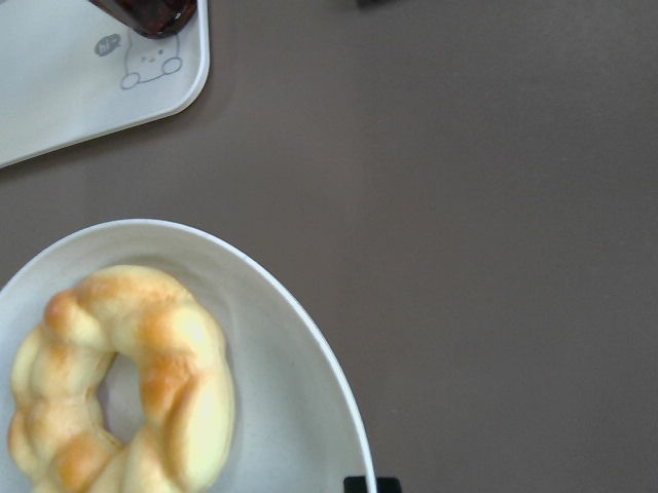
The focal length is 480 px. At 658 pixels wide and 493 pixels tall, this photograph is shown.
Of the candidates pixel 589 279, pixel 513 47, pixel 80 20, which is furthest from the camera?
pixel 80 20

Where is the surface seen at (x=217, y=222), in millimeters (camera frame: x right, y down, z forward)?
(-74, -15, 314)

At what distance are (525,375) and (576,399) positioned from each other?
0.02 m

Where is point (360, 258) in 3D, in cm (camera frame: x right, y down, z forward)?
(1.7, 0.8, 27.0)

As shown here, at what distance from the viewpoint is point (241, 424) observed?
0.594 ft

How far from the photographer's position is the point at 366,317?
0.27m

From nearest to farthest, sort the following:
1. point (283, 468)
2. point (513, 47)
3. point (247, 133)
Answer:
1. point (283, 468)
2. point (513, 47)
3. point (247, 133)

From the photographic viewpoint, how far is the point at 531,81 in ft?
0.79

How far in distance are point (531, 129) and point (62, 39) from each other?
38.2cm

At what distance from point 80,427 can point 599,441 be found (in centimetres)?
22.1

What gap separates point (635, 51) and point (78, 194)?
0.38m

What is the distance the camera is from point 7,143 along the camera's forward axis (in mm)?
409

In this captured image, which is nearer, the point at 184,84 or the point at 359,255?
the point at 359,255

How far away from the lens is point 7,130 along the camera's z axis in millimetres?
413

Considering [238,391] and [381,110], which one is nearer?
[238,391]

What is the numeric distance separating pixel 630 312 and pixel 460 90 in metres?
0.14

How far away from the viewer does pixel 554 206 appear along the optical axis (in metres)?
0.23

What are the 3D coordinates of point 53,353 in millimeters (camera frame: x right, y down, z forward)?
(-108, 42, 185)

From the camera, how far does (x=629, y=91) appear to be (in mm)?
222

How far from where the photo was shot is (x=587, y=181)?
0.742ft

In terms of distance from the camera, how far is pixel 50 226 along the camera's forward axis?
380 mm

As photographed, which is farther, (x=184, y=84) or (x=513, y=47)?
(x=184, y=84)
